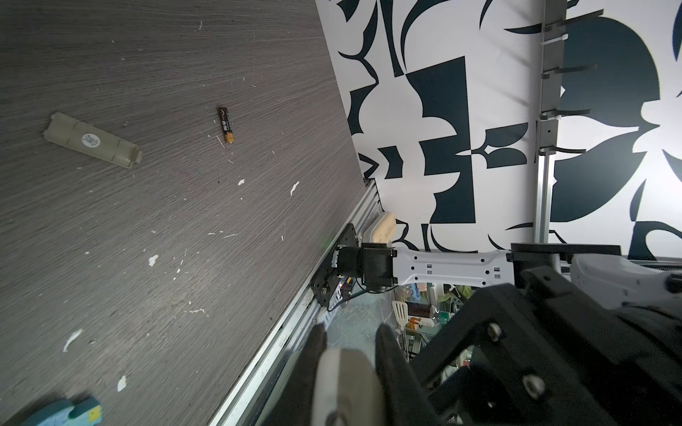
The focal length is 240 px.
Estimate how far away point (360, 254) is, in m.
0.502
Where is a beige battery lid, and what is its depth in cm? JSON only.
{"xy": [72, 134], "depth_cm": 20.1}
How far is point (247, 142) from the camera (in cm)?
35.9
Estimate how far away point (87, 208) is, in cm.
20.9
